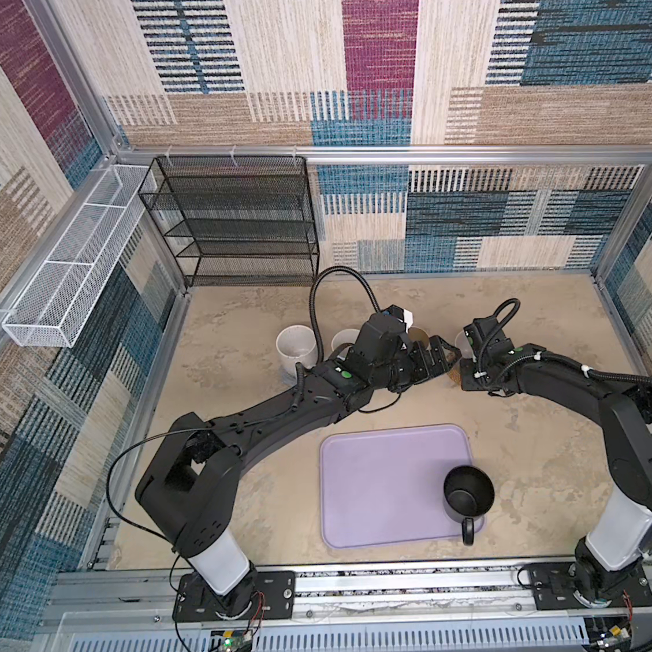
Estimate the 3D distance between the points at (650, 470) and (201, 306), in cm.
106.2
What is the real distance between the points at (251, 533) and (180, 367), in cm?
43.9
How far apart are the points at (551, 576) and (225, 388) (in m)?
0.755
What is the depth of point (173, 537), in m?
0.445
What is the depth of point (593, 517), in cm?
83.0
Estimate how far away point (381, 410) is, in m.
0.738
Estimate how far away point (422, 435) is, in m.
0.939
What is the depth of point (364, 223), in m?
1.138
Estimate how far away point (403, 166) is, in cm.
101.2
